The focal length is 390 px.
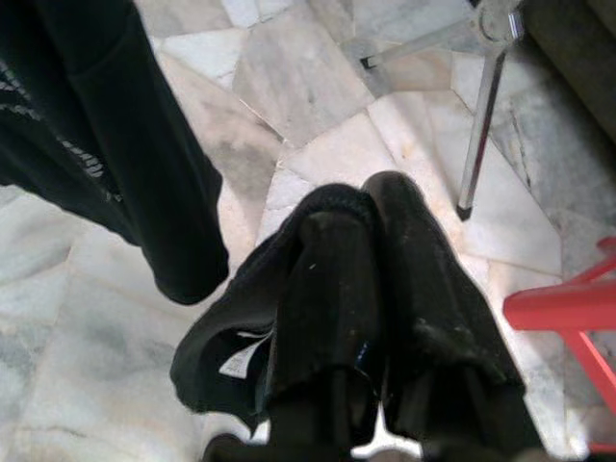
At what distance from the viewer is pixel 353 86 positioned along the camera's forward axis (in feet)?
2.928

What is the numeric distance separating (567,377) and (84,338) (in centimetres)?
89.7

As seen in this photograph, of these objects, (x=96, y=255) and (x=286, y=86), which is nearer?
(x=96, y=255)

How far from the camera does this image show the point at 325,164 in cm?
82.0

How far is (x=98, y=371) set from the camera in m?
0.639

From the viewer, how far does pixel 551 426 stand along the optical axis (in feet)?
2.373

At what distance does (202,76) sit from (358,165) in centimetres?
39.1

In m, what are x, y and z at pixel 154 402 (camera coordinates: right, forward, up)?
(-0.253, 0.636, -0.290)

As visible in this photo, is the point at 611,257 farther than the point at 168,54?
No

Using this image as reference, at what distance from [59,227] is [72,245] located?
0.146 ft

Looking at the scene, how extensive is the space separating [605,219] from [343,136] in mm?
626

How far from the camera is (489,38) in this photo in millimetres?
572

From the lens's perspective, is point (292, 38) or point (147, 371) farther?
point (292, 38)

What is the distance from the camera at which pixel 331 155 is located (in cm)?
82.8

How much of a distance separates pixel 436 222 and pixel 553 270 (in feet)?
2.951

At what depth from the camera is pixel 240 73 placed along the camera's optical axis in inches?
33.96

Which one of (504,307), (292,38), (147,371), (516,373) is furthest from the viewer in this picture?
(292,38)

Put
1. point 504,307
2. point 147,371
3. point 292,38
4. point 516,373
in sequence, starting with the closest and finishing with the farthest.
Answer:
point 516,373, point 147,371, point 504,307, point 292,38

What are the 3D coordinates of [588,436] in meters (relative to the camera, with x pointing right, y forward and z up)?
(0.525, 0.731, -0.396)

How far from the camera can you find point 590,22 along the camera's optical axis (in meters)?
0.787

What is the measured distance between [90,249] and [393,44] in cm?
81.0

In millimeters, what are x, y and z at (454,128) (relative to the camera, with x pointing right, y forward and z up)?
(335, 894, 224)

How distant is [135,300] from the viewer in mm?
680
